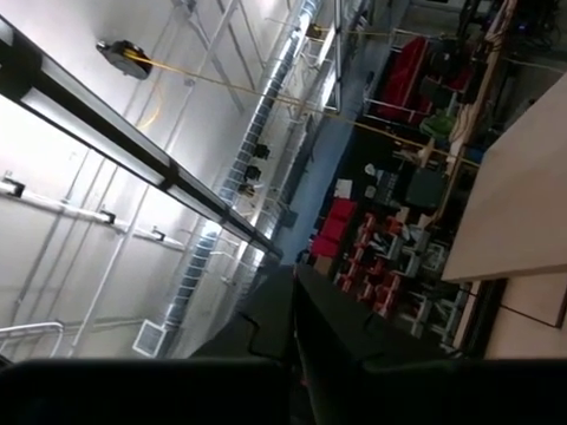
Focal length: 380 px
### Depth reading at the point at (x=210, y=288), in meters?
4.43

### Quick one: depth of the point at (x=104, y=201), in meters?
2.86

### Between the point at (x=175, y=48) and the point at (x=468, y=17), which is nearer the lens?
point at (x=175, y=48)

